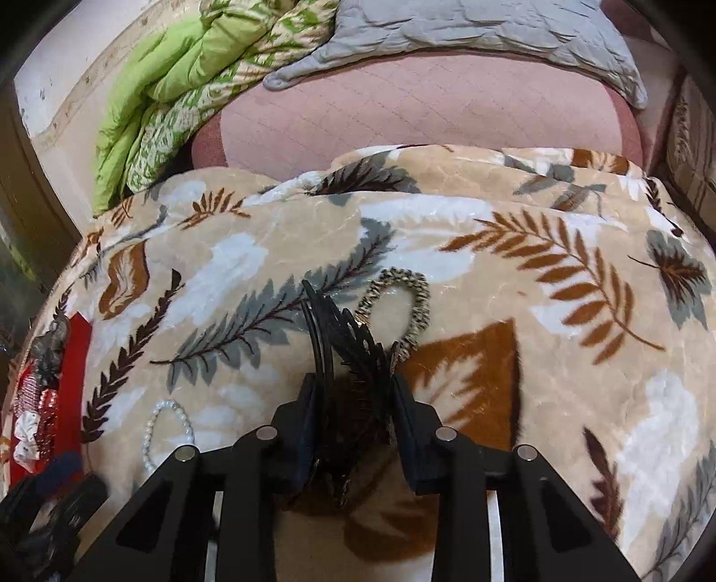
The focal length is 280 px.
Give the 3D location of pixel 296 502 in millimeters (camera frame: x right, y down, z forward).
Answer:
(-29, 97, 112)

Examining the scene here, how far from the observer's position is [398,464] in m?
0.122

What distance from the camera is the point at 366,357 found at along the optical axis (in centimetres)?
11.0

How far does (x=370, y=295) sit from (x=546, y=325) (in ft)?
0.399

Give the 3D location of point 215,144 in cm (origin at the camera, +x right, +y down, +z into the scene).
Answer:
(-20.4, -24.6, 31.7)

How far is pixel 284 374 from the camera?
161 millimetres

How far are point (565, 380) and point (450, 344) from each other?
0.255 ft

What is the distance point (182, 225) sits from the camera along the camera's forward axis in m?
0.251

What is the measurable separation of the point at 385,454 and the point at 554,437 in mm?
94

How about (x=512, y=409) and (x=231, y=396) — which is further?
(x=231, y=396)

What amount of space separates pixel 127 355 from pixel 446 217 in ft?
1.104

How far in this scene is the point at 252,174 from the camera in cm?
32.1

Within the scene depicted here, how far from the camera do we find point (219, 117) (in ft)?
0.974

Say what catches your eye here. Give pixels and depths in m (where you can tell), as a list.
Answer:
- pink cushion [402, 120]: 0.275 m
- grey quilted pillow [470, 27]
- spotted brown hair tie [398, 308]
- black leaf-shaped hair clip [344, 344]: 0.114 m
- soft tan blanket [514, 286]: 0.167 m
- bunched green quilt [178, 80]

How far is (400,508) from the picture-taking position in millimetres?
108

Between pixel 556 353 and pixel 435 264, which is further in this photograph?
pixel 435 264

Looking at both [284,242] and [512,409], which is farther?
[284,242]

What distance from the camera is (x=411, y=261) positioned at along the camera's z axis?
0.653 feet
